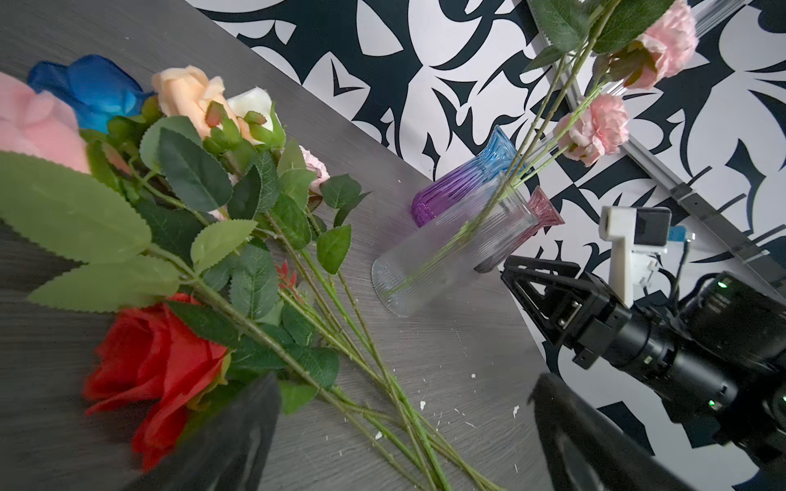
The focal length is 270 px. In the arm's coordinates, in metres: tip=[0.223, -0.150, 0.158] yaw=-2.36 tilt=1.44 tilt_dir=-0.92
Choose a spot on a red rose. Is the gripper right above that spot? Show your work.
Red rose: pixel (162, 363)
Going straight down, the gripper lands at: (218, 489)
Offset right in the image ≈ -0.062 m
Offset up in the image ≈ 0.023 m
Image right, in the arm's axes = (cos(yaw), sin(yaw)) = (cos(-2.36), sin(-2.36)) = (-0.710, -0.704)
Image up, in the arm's axes = (-sin(yaw), cos(yaw)) = (0.704, -0.710)
Move = offset right · image right + offset up · image up = -0.062 · (-0.710, -0.704) + 0.023 · (0.704, -0.710) = (0.060, 0.027) m
Goal = tip + move = (0.223, -0.150) + (0.060, 0.027) = (0.283, -0.123) m
Length of the move = √(0.060² + 0.027²) = 0.066 m
Lined up (within 0.02 m)? 0.066 ≥ 0.02, so no
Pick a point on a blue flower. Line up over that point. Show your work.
Blue flower: pixel (91, 84)
Going straight down, the gripper lands at: (218, 489)
Offset right in the image ≈ -0.176 m
Offset up in the image ≈ 0.137 m
Image right, in the arm's axes = (cos(yaw), sin(yaw)) = (cos(-2.36), sin(-2.36)) = (-0.710, -0.704)
Image up, in the arm's axes = (-sin(yaw), cos(yaw)) = (0.704, -0.710)
Move = offset right · image right + offset up · image up = -0.176 · (-0.710, -0.704) + 0.137 · (0.704, -0.710) = (0.221, 0.027) m
Goal = tip + move = (0.223, -0.150) + (0.221, 0.027) = (0.444, -0.123) m
Length of the move = √(0.221² + 0.027²) = 0.223 m
Lined up before moving (within 0.02 m)? 0.223 ≥ 0.02, so no
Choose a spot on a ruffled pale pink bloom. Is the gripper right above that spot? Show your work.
Ruffled pale pink bloom: pixel (596, 135)
Going straight down, the gripper lands at: (218, 489)
Offset right in the image ≈ 0.163 m
Offset up in the image ≈ 0.265 m
Image right, in the arm's axes = (cos(yaw), sin(yaw)) = (cos(-2.36), sin(-2.36)) = (-0.710, -0.704)
Image up, in the arm's axes = (-sin(yaw), cos(yaw)) = (0.704, -0.710)
Move = offset right · image right + offset up · image up = 0.163 · (-0.710, -0.704) + 0.265 · (0.704, -0.710) = (0.071, -0.303) m
Goal = tip + move = (0.223, -0.150) + (0.071, -0.303) = (0.294, -0.453) m
Length of the move = √(0.071² + (-0.303)²) = 0.311 m
Lined up (within 0.02 m)? 0.311 ≥ 0.02, so no
